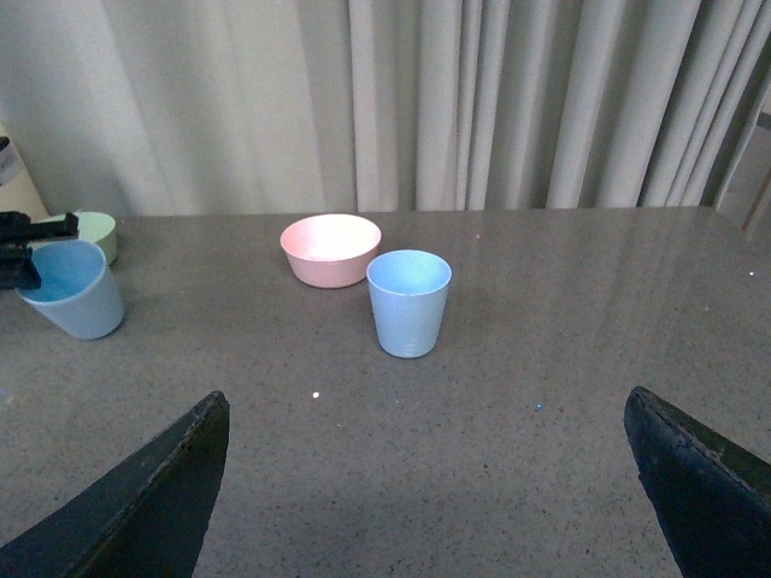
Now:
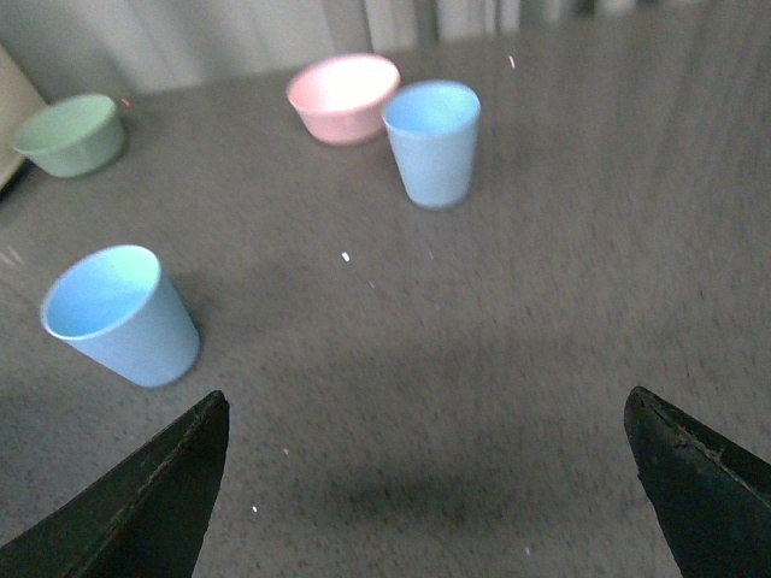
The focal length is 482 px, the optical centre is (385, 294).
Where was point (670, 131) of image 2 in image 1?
[609, 314]
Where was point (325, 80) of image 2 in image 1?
[315, 231]
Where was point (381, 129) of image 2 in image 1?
[361, 281]
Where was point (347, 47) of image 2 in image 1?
[336, 203]
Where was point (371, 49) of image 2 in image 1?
[357, 208]
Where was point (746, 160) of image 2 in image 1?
[671, 347]
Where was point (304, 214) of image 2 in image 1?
[280, 349]
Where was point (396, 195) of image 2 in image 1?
[369, 341]
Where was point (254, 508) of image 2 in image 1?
out of view
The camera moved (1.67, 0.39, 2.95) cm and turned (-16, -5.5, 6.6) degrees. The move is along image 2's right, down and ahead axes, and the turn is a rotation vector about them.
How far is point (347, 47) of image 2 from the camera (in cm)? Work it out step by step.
In image 1: (336, 203)
Lens distortion: small
With the camera's turn undone = (336, 203) rotated by (16, 5.5, -6.6) degrees = (361, 57)
Parallax in x = 361 - 347 = 14 px
Pixels from centre = 361 - 385 = -24 px
Depth = (focal length · move right - pixels from centre · move ahead) / parallax = (482 · 1.67 - (-24) · 2.95) / 14 = (804.94 - (-70.8)) / 14 = 875.74 / 14 = 62.6 cm
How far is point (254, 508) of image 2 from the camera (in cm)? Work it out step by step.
In image 1: out of view, so can't triangulate
Depth ≈ 27.6 cm
